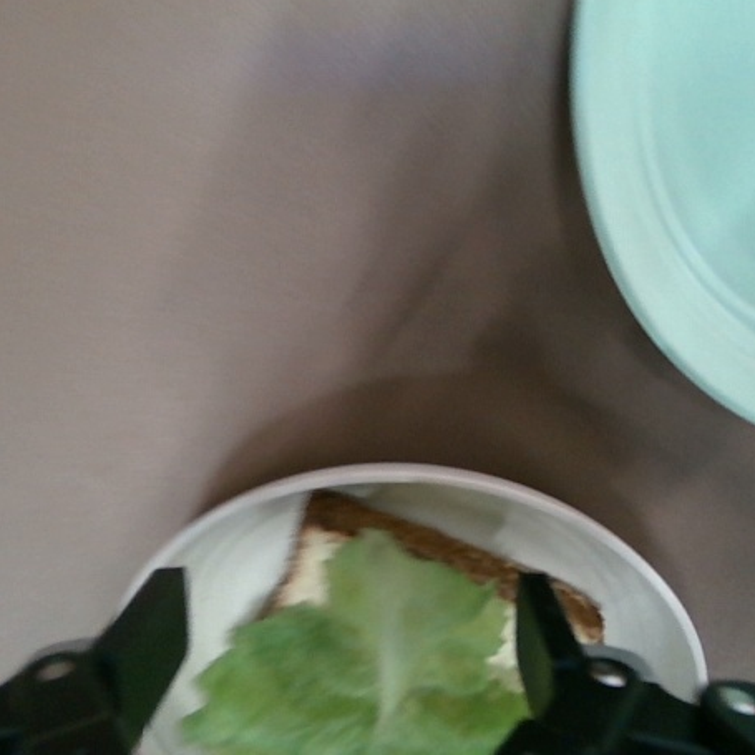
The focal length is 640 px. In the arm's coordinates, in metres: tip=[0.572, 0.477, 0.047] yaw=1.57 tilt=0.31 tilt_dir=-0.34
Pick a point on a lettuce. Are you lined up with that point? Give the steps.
Lettuce: at (380, 656)
Where the gripper would land: (376, 496)
Gap right in the image: about 0.005 m
Gap up in the image: about -0.033 m
Image right, in the arm's axes = (cos(yaw), sin(yaw)) = (cos(1.57), sin(1.57)) = (0.001, 1.000)
Image up, in the arm's axes = (-sin(yaw), cos(yaw)) = (-1.000, 0.001)
Move = gap right * image right + gap up * image up = 0.005 * (0.001, 1.000) + (-0.033) * (-1.000, 0.001) = (0.033, 0.005) m
New position = tip + move = (0.572, 0.477) + (0.033, 0.005) = (0.605, 0.482) m
Distance to move = sqrt(0.033^2 + 0.005^2) = 0.033 m
Lined up (within 0.02 m)? 0.033 >= 0.02, so no
